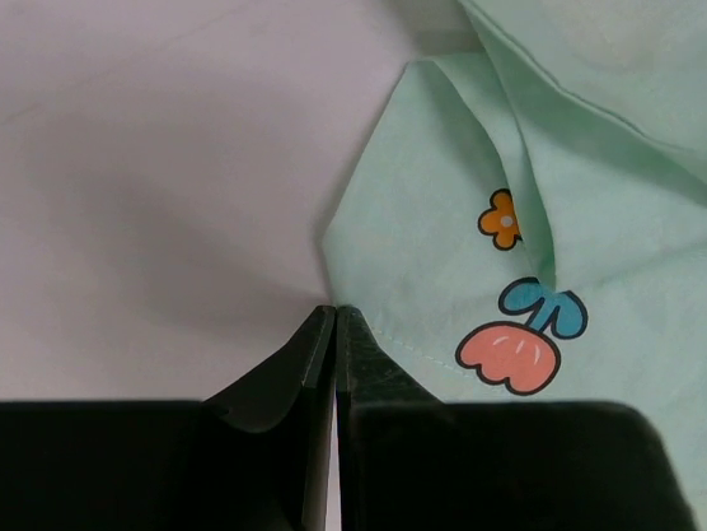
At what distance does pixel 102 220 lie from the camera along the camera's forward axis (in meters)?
0.144

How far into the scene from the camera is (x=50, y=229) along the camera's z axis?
14.6 centimetres

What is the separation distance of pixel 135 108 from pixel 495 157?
0.328 ft

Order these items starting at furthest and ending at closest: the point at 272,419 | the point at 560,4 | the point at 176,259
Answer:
the point at 176,259, the point at 560,4, the point at 272,419

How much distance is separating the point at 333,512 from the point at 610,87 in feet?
0.524

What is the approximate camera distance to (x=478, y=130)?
0.136 m

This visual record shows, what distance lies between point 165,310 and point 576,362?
5.07 inches

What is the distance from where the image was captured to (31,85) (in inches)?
5.26

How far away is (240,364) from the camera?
0.157m

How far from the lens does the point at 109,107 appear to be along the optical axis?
5.31 inches

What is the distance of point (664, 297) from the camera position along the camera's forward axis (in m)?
0.151

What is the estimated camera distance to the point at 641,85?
5.15 inches

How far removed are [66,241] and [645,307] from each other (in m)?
0.176

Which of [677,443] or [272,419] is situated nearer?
[272,419]

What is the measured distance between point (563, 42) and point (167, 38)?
0.104 metres

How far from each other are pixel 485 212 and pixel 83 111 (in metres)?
0.115

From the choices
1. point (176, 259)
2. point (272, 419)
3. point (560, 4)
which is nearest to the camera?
point (272, 419)

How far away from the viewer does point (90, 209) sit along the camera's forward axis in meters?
0.143

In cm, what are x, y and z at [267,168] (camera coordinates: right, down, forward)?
(-2.4, -2.7, 13.9)

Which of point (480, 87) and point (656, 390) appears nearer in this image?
point (480, 87)

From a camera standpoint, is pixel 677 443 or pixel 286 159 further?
pixel 677 443

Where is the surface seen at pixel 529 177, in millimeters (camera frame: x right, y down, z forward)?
(48, -24, 136)

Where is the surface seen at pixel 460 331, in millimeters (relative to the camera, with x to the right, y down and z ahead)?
(33, 20, 152)
